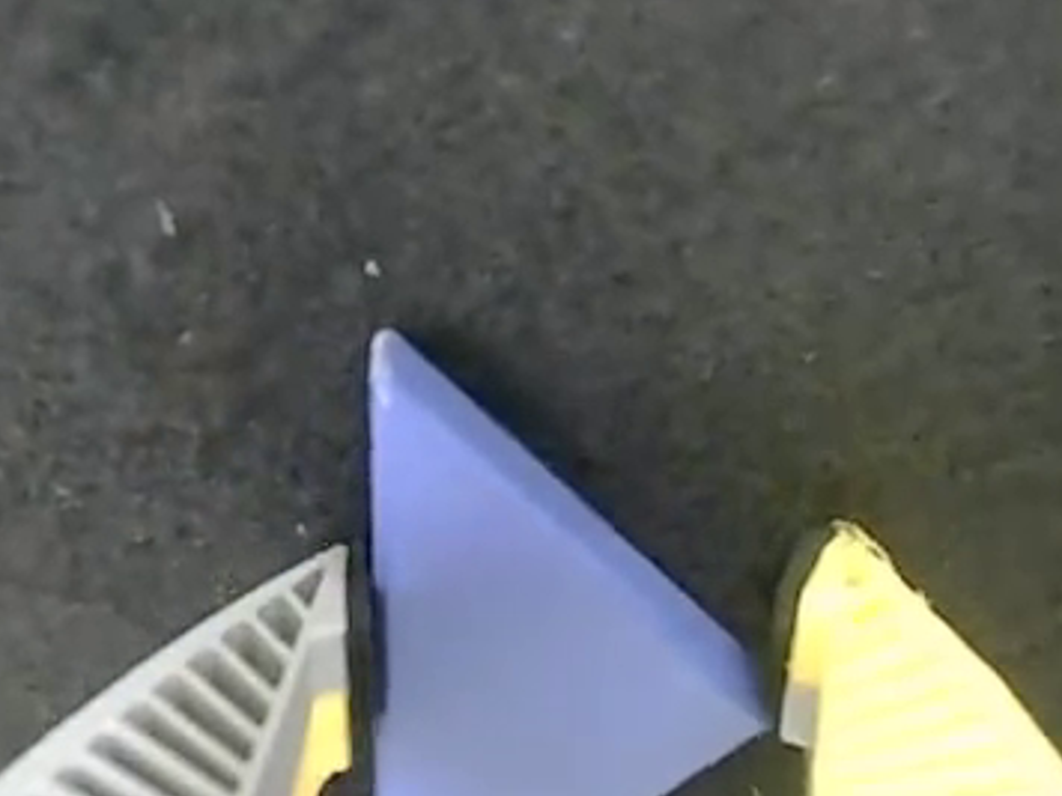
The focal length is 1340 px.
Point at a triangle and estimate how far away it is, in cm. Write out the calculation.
Position in the image: (562, 687)
Endpoints: (381, 649), (733, 645)
Size in pixels = sqrt((733 - 381)**2 + (649 - 645)**2) = 352 px
Actual size ~ 3.2 cm
Depth = focal length * actual size / size in pixels = 1340 * 3.2 / 352 = 12.2 cm
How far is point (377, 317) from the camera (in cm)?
11.4
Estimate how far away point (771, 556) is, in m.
0.123
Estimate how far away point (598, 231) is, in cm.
10.8
